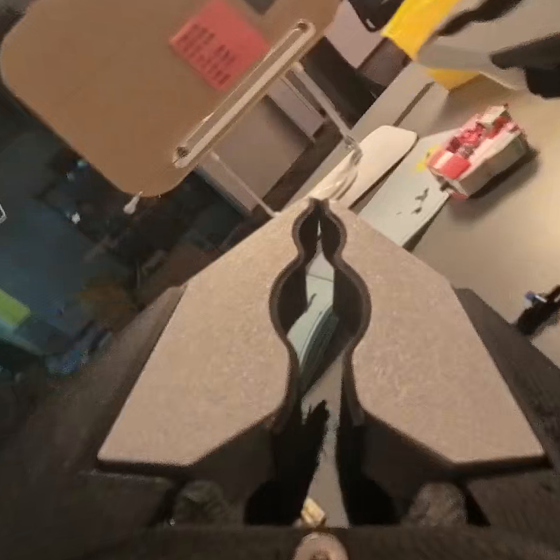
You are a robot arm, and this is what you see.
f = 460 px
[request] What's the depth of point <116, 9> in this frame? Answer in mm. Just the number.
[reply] 504
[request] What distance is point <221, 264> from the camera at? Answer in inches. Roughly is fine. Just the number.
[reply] 4
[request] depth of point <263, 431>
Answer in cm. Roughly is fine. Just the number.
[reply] 7
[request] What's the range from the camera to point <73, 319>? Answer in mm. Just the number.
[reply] 4899
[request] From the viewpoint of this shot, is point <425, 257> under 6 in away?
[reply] Nope.
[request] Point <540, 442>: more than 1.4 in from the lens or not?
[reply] Yep.
